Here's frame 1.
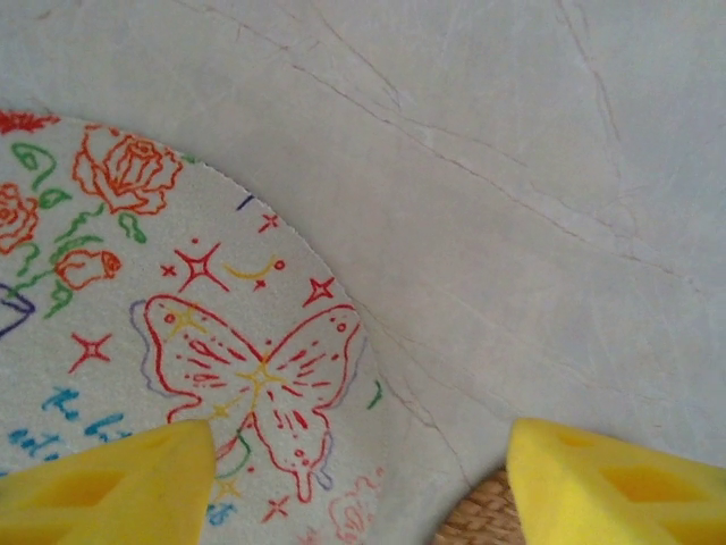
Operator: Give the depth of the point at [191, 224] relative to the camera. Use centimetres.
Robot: About 10.1 centimetres.
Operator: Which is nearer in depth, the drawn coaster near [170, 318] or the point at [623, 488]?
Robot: The point at [623, 488].
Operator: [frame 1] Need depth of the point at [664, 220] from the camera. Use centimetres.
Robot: About 13.6 centimetres.
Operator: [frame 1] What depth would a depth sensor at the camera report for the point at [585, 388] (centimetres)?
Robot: About 14.1 centimetres.
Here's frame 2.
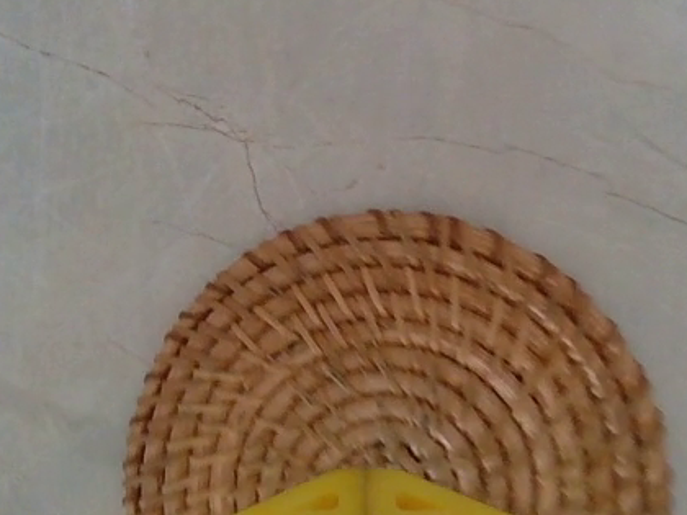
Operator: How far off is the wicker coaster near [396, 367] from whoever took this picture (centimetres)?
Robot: About 12.5 centimetres.
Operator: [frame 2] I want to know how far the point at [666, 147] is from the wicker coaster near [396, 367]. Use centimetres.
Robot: About 6.7 centimetres.
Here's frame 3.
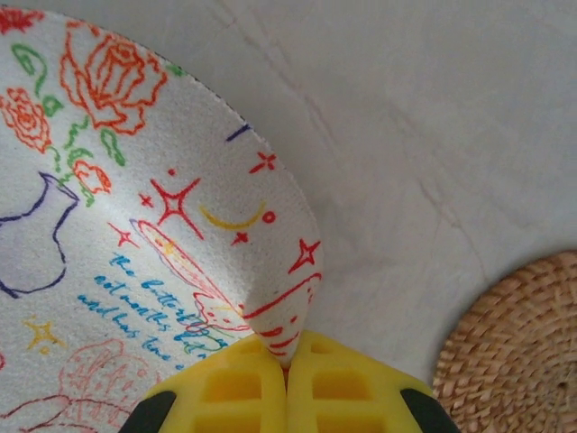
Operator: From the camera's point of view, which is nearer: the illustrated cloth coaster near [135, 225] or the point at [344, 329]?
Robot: The illustrated cloth coaster near [135, 225].
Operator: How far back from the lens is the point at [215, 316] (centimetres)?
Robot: About 10.6 centimetres.
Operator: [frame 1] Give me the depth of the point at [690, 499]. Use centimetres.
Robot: About 6.2 centimetres.
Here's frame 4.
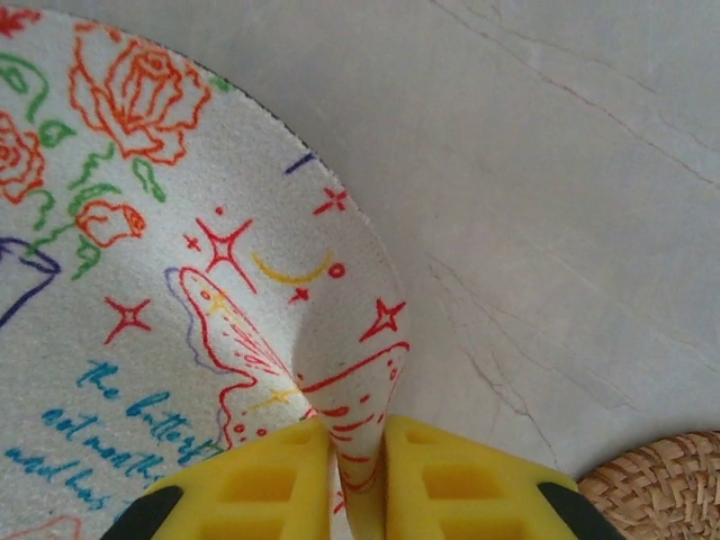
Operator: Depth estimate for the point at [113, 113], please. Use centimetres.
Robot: About 6.6 centimetres.
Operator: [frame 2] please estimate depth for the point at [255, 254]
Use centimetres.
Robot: About 12.8 centimetres.
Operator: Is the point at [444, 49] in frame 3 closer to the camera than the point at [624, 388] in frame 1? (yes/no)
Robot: Yes.
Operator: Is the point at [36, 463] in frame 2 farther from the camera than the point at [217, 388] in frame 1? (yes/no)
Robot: Yes.
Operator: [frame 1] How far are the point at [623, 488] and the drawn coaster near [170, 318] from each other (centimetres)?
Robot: About 9.5 centimetres.
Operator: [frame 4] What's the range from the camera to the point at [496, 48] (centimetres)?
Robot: About 8.6 centimetres.
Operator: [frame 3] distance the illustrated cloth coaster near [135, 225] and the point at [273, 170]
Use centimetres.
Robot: About 4.0 centimetres.
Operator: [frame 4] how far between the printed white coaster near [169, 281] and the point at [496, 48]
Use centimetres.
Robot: About 7.7 centimetres.
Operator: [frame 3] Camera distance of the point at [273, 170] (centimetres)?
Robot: About 6.8 centimetres.
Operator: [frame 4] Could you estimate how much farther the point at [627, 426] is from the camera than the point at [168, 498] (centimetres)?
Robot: About 5.4 centimetres.
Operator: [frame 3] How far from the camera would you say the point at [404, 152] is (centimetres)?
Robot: About 11.4 centimetres.
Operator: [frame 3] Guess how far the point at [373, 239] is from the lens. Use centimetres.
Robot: About 11.9 centimetres.
